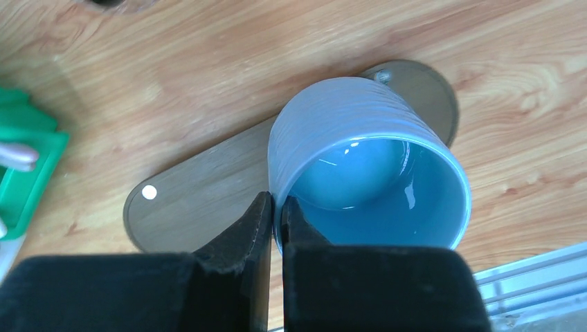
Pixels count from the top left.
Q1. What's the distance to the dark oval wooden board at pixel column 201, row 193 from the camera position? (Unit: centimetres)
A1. around 26.3 centimetres

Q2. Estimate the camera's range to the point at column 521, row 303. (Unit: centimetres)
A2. around 32.7 centimetres

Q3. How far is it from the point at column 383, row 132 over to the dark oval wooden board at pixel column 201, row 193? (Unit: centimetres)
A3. around 19.0 centimetres

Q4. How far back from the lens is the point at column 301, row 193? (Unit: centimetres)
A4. around 19.2 centimetres

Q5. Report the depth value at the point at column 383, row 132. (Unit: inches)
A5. around 4.6 inches

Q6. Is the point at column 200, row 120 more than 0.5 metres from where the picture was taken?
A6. nope

